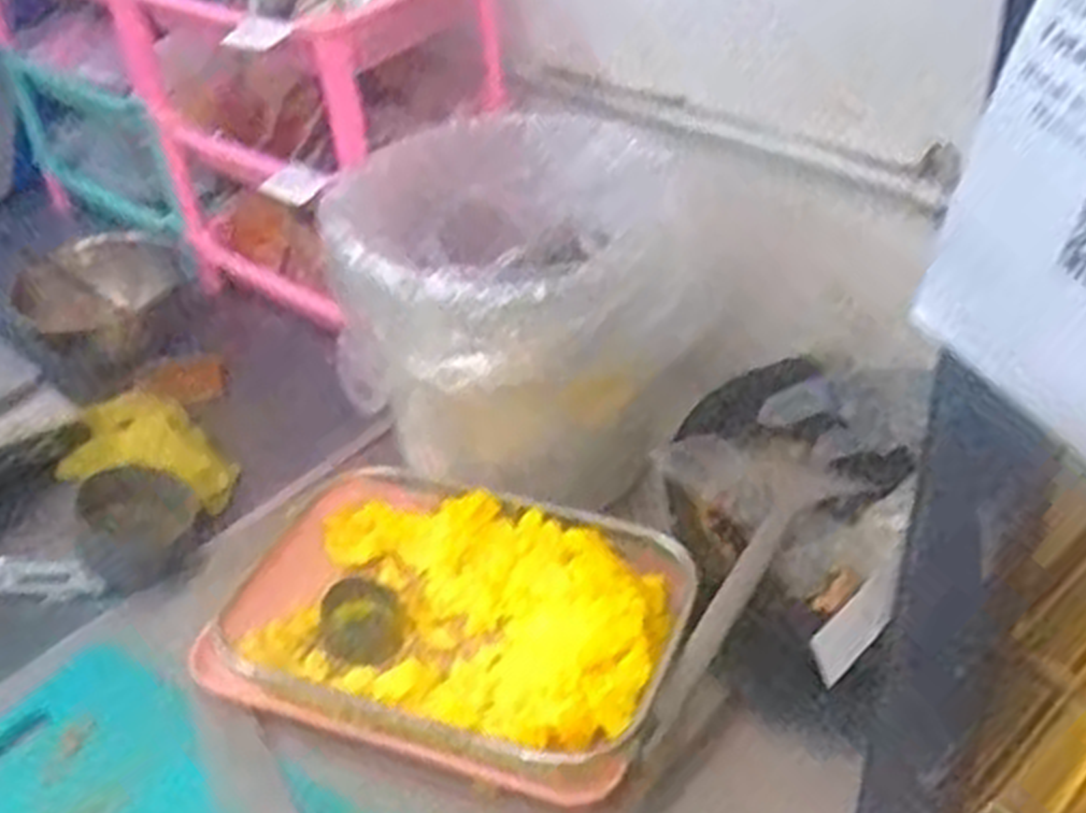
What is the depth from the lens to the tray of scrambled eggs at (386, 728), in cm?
82.7
